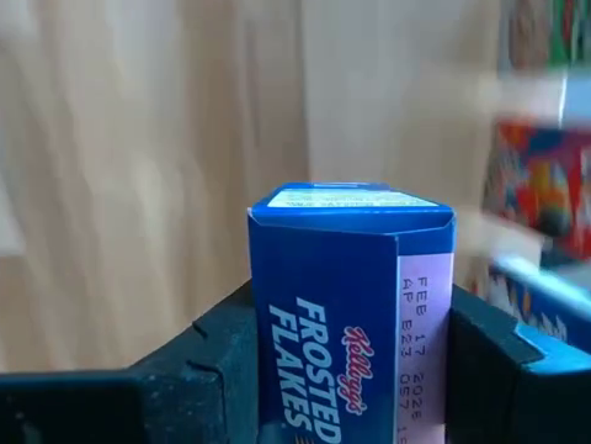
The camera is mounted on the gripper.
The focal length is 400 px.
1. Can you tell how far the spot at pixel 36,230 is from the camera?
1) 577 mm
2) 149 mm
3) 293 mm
3)
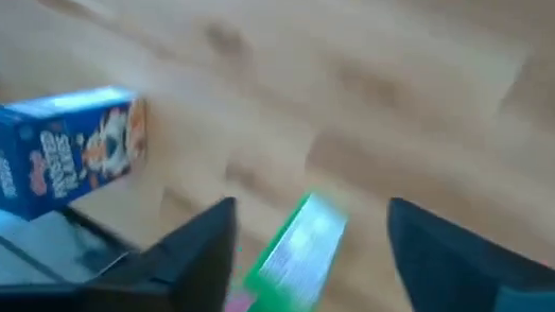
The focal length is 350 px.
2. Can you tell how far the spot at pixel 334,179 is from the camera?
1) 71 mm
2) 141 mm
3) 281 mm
3)
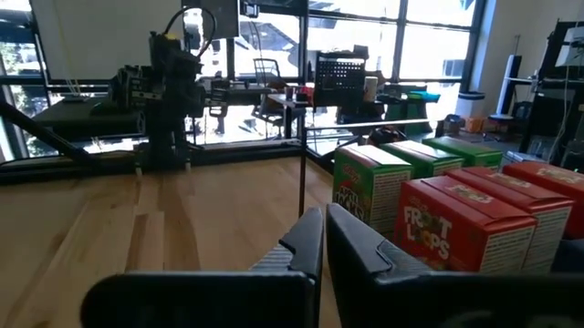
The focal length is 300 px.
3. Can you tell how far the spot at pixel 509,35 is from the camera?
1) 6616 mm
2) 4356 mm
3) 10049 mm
2)
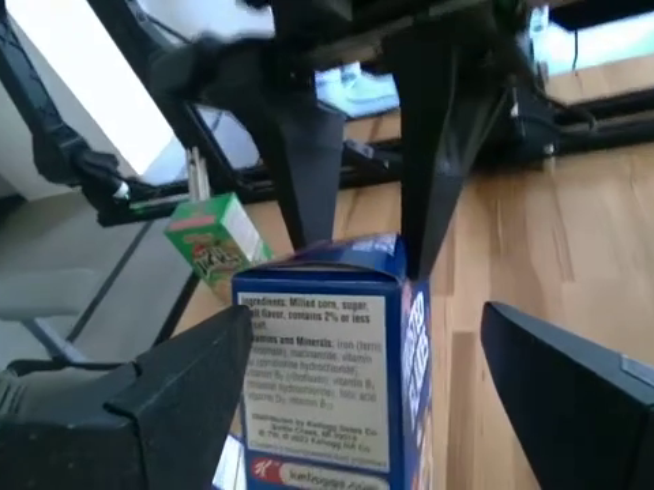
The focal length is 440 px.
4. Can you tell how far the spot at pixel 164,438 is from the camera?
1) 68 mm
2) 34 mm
1)
